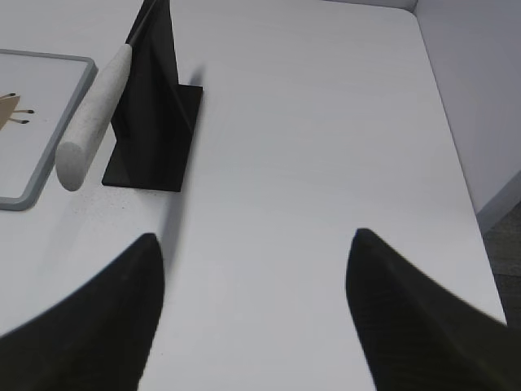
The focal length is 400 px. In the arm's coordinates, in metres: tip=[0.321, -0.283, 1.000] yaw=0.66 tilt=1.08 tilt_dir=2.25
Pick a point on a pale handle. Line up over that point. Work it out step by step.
Pale handle: pixel (78, 146)
Going straight down, the gripper lands: below the picture
Offset right in the picture ≈ -0.107 m
Offset up in the picture ≈ 0.110 m
Picture right, in the arm's axes = (cos(yaw), sin(yaw)) = (cos(0.66), sin(0.66)) = (0.790, 0.613)
Picture up, in the arm's axes = (-sin(yaw), cos(yaw)) = (-0.613, 0.790)
Move = offset right · picture right + offset up · picture up = -0.107 · (0.790, 0.613) + 0.110 · (-0.613, 0.790) = (-0.152, 0.021) m
Target = tip + move = (0.321, -0.283) + (-0.152, 0.021) = (0.169, -0.262) m
Length of the move = √((-0.152)² + 0.021²) = 0.153 m
Lined up before the move (within 0.02 m)? 0.153 ≥ 0.02, so no
